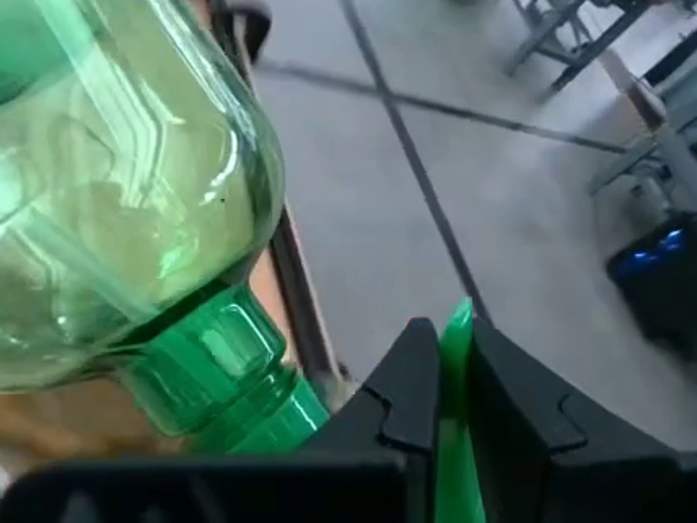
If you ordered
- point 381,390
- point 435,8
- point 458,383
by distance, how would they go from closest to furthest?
point 381,390 → point 458,383 → point 435,8

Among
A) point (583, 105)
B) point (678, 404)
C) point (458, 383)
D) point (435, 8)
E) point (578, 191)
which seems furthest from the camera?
point (583, 105)

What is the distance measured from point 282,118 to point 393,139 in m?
0.518

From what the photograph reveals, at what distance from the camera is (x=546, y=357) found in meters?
1.978

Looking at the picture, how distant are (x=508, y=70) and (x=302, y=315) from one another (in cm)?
319.2

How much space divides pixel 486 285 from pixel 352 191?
2.079 feet

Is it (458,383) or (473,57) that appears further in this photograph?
(473,57)

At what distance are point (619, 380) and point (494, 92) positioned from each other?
1.728 metres

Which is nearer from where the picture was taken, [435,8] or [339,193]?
[339,193]

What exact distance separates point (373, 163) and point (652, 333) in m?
1.603

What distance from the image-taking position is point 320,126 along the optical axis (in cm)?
203.4

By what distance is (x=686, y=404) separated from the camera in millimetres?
2305

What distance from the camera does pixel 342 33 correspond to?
248.9 centimetres

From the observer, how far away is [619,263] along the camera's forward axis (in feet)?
8.233

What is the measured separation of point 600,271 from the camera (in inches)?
99.51

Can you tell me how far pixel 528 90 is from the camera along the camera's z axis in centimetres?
324.3

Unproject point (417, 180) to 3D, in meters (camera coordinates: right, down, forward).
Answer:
(0.292, -0.339, 2.178)

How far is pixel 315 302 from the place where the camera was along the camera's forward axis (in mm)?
501

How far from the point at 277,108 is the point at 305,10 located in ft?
2.444

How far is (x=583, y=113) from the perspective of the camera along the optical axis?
11.490 feet

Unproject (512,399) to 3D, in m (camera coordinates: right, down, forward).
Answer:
(0.023, 0.019, 0.071)

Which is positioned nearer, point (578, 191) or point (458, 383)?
point (458, 383)

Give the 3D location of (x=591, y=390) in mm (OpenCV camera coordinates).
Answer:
(973, 515, 2019)
